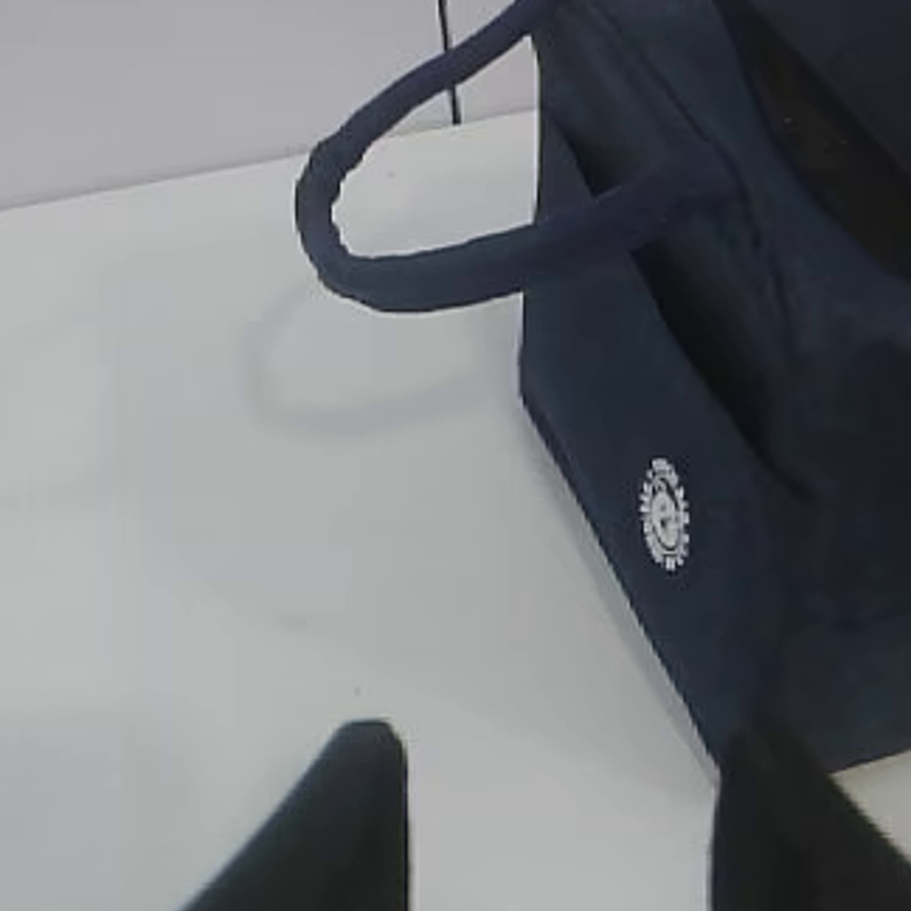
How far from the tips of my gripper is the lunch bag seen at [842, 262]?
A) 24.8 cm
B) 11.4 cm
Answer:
A)
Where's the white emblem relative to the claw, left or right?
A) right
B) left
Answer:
A)
